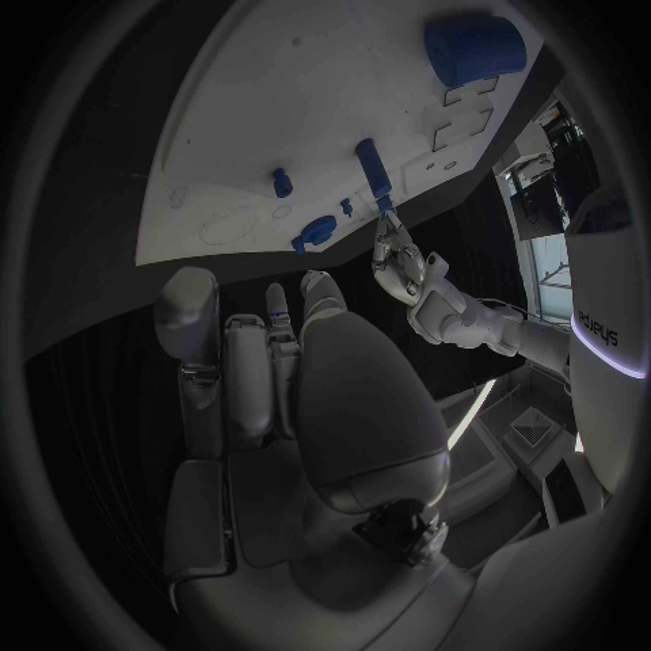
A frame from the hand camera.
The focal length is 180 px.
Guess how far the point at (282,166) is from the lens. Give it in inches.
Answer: Approximately 4.3 in.
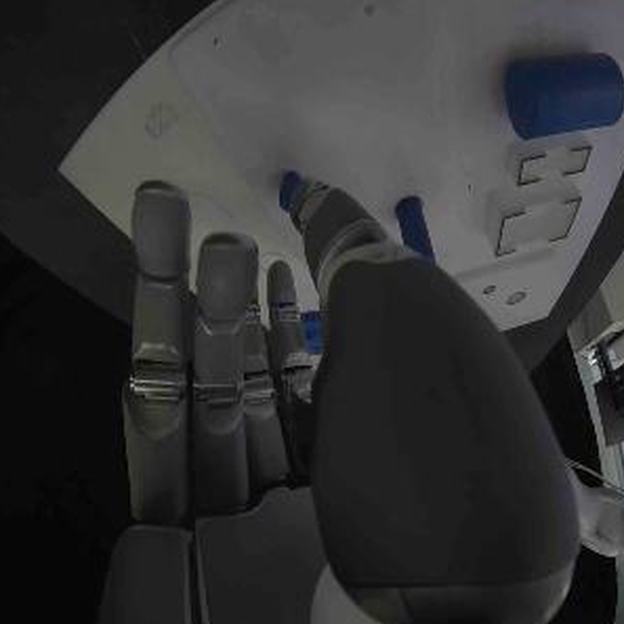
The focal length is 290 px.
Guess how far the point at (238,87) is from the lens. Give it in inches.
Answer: Approximately 4.2 in.
